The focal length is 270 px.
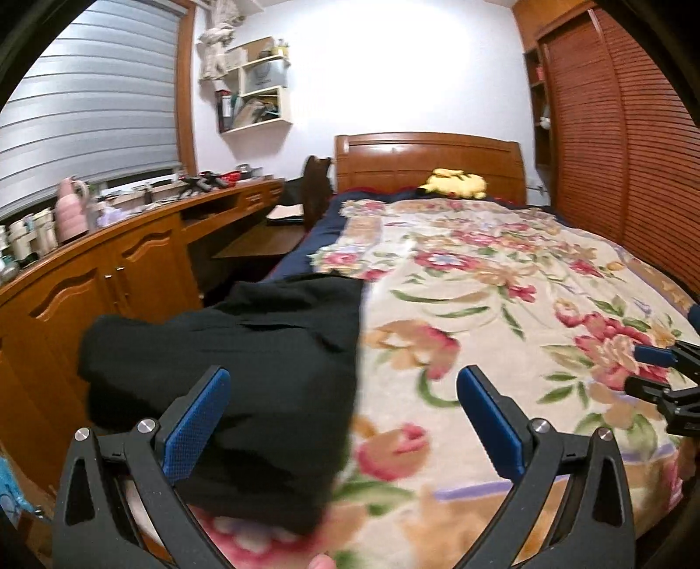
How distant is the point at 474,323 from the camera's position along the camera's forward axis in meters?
0.44

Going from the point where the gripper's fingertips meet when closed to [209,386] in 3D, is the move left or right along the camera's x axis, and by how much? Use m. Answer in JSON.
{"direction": "left", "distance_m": 0.051}

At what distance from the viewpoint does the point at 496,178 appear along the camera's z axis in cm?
159.5

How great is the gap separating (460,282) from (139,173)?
1542 mm

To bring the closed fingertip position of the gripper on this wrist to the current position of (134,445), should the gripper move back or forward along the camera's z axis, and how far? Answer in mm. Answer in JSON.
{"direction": "back", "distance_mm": 79}

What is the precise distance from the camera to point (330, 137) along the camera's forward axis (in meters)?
1.73

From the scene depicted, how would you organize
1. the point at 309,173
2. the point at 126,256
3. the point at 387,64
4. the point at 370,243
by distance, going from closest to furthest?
the point at 126,256 → the point at 370,243 → the point at 309,173 → the point at 387,64

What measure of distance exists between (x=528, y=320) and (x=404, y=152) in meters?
1.60

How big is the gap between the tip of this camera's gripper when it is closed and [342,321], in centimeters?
15.7

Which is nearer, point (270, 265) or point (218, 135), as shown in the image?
point (270, 265)

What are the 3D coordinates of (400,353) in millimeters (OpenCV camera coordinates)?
(84, 88, 388)

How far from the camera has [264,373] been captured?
0.666 ft

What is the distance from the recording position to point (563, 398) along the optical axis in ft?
0.83

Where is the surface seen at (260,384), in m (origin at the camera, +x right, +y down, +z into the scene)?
(-0.064, 0.068, 0.192)

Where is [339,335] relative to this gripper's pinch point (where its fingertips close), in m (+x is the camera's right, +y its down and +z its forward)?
(-0.005, 0.006, 0.133)

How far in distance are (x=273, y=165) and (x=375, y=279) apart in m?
1.69

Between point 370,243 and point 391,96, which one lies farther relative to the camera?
point 391,96

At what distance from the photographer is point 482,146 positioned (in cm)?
154.4

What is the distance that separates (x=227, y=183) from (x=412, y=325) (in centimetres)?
137.4

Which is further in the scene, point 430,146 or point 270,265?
point 430,146

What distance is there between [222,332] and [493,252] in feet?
2.68

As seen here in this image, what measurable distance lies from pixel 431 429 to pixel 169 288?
93.1 cm

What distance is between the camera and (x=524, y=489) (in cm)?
4.0

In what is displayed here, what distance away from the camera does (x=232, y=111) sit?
152.1cm

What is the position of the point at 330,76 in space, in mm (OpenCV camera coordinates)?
(-97, -1594, 1497)

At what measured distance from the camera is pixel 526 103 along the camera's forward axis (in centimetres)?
133.1

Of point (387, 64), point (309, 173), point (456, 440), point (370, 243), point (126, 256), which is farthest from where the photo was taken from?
point (387, 64)
